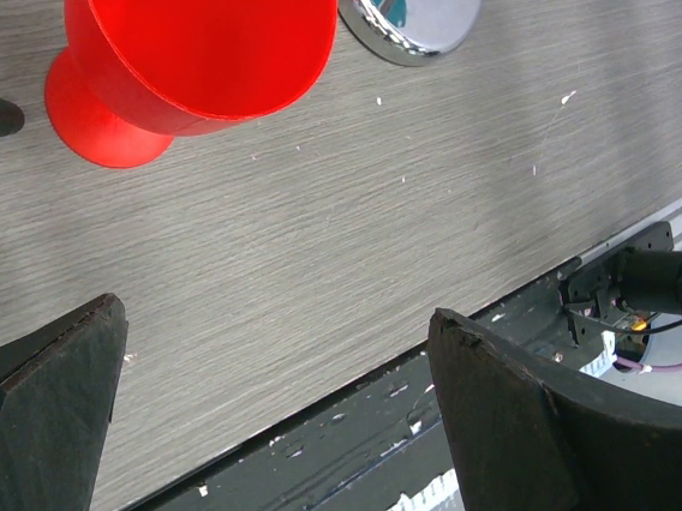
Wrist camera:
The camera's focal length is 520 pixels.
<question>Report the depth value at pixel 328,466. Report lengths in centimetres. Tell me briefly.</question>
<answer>Depth: 37.4 cm.</answer>
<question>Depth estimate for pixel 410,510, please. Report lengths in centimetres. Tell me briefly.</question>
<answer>Around 41.9 cm.</answer>
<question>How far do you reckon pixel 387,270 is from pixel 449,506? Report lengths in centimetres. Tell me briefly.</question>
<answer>Around 21.2 cm.</answer>
